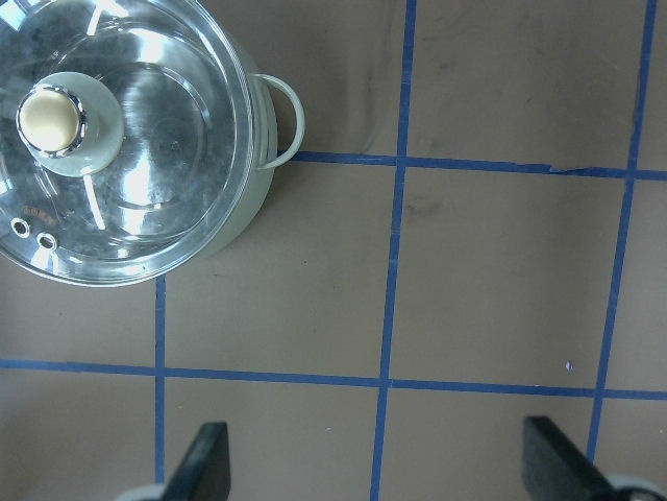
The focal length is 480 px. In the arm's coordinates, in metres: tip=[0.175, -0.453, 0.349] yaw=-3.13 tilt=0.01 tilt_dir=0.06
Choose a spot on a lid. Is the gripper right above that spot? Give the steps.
Lid: at (79, 151)
Spot straight below the gripper: (351, 274)
Gap right in the picture ~ -0.179 m
Gap up in the picture ~ 0.111 m
Picture right, in the arm's axes = (cos(yaw), sin(yaw)) = (cos(-3.13), sin(-3.13)) = (-1.000, -0.012)
Picture up, in the arm's axes = (-sin(yaw), cos(yaw)) = (0.012, -1.000)
Move = gap right * picture right + gap up * picture up = -0.179 * (-1.000, -0.012) + 0.111 * (0.012, -1.000) = (0.180, -0.109) m
New position = tip + move = (0.175, -0.453) + (0.180, -0.109) = (0.355, -0.562) m
Distance to move = sqrt(0.180**2 + (-0.109)**2) = 0.210 m
Lined up (within 0.02 m)? 0.210 >= 0.02, so no
